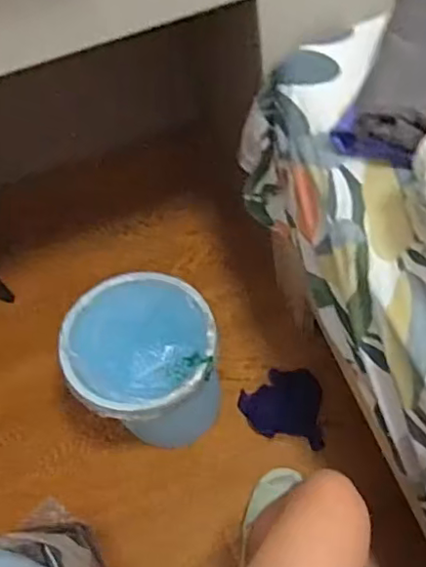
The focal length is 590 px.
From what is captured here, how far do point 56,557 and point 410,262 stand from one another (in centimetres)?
62.7

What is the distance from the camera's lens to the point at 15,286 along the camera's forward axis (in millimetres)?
1349

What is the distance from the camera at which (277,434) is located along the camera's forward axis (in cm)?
108.1

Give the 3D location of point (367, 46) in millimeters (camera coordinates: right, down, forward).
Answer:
(200, -284, 811)

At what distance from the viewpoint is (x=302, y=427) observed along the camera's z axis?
1078mm

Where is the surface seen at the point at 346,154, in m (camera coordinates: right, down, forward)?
(0.163, -0.145, 0.743)

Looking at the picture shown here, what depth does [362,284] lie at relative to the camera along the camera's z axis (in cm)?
69.2

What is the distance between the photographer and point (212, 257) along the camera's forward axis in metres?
1.307

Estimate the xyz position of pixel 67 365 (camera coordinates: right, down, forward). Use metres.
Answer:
(-0.218, 0.134, 0.931)

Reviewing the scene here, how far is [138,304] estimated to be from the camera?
104.6 centimetres

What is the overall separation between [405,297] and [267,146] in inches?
14.50

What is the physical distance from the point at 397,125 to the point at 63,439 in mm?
833

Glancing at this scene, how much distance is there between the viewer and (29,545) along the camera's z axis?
31.49 inches

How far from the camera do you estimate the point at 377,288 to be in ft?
2.185

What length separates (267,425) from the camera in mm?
1094
